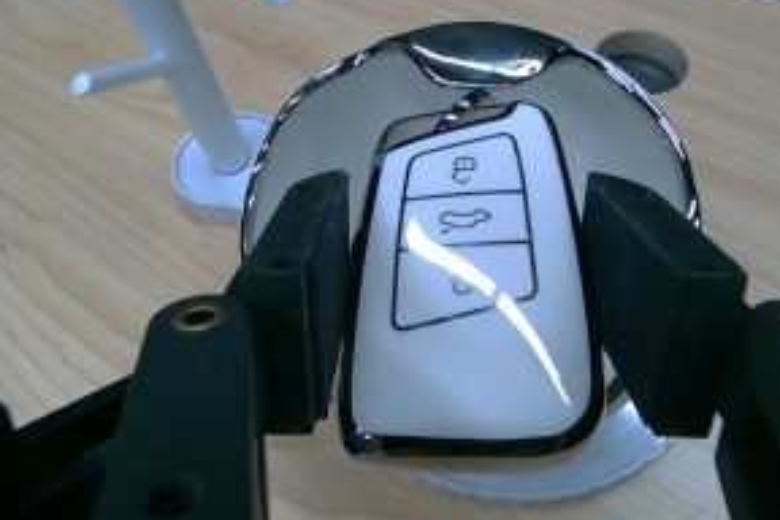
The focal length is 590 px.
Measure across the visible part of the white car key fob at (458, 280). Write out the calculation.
Actual span ≈ 3.6 cm
Edge pixels: (353, 280), (580, 280)
Span in pixels = 580 − 353 = 227 px
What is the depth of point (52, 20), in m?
0.382
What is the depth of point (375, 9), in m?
0.362
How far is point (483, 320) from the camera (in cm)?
8.9
